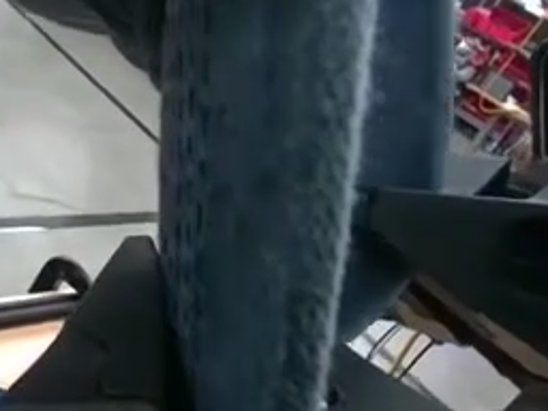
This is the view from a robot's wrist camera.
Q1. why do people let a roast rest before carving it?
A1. so it keeps more of its juices

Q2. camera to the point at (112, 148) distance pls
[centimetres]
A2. Roughly 333.2 cm from the viewpoint.

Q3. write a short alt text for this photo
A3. a blurry close-up of dark blue fabric in front of a robot's gripper, with a pale floor and some red clutter behind.

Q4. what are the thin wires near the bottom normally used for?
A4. they're normally used to carry power or signals.

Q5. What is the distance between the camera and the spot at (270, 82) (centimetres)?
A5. Roughly 6.9 cm from the viewpoint.

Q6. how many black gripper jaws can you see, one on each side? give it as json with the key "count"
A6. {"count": 2}

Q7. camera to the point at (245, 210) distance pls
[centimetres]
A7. 7.1 cm.

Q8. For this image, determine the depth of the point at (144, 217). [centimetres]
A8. I'd estimate 294.7 cm.

